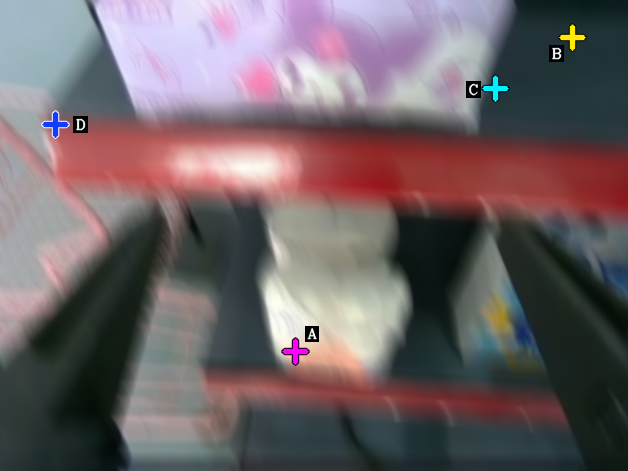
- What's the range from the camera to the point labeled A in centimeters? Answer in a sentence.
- The point labeled A sits 52.8 cm from the camera.
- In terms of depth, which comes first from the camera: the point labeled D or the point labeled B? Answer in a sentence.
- Of the point labeled D and the point labeled B, nearest the camera position is the point labeled D.
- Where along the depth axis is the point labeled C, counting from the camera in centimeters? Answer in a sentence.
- The depth of the point labeled C is 27.1 cm.
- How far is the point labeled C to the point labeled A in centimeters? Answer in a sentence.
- The segment joining the point labeled C and the point labeled A has a length of 37.5 cm.
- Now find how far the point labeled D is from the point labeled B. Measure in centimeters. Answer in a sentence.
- The vector from the point labeled B to the point labeled D has a length of 34.9 cm.
